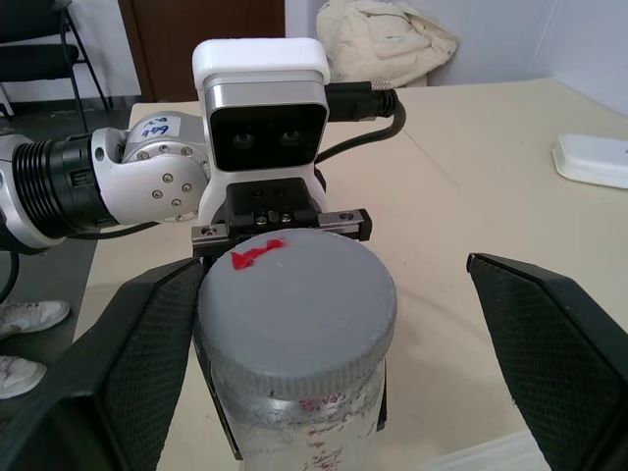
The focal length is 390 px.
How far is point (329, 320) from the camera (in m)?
0.08
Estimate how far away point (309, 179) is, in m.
0.18
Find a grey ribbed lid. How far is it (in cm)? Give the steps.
Location: (297, 324)
Endpoints: (199, 314), (394, 314)
Size in pixels = 394 − 199 = 195 px
Physical size ≈ 4.4 cm
Distance from the camera = focal length × physical size ÷ size in pixels = 390 × 4.4 ÷ 195 = 8.8 cm
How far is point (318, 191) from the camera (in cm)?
18.1
